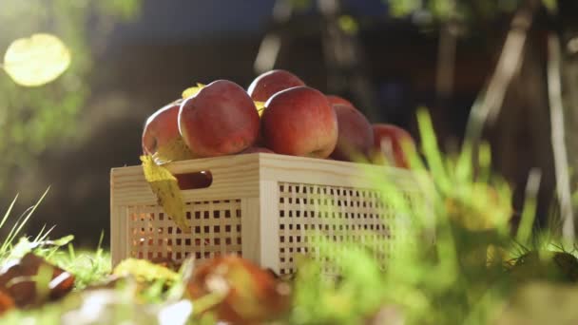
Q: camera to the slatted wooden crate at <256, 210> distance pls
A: Its depth is about 1060 millimetres.
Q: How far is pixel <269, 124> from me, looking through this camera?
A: I'd say 1150 millimetres.
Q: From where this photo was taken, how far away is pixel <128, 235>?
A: About 1183 millimetres.
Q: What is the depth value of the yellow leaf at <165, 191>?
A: It's roughly 1117 millimetres from the lens.
